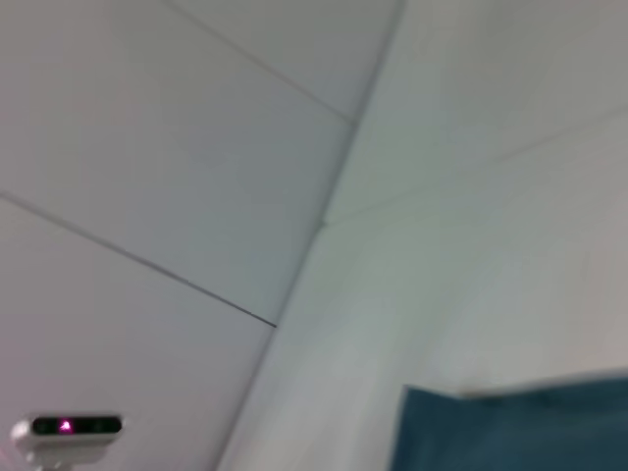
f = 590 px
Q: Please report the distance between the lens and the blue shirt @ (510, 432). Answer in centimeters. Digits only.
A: 40.8
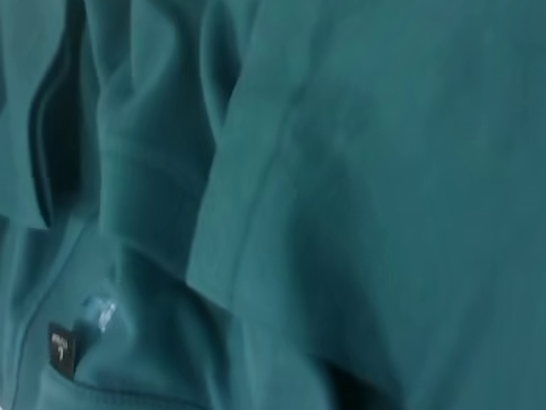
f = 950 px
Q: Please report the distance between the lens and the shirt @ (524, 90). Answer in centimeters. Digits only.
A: 20.1
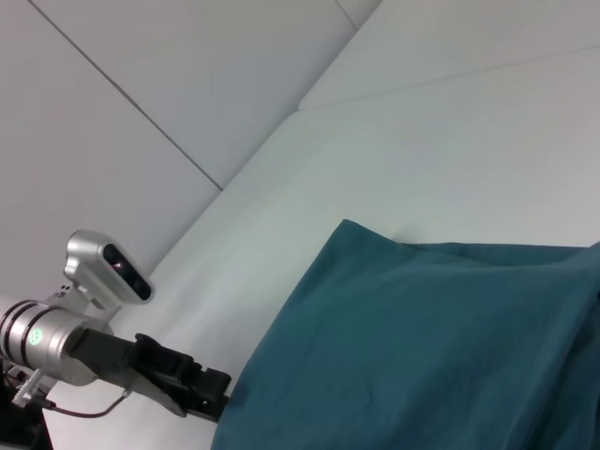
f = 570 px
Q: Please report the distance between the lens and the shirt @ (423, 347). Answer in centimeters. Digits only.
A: 35.8
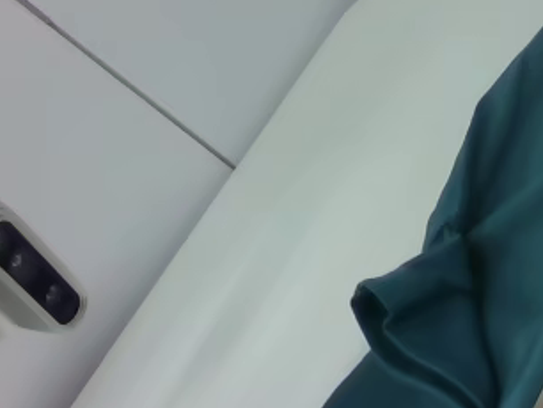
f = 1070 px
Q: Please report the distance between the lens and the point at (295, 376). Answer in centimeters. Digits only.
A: 55.8
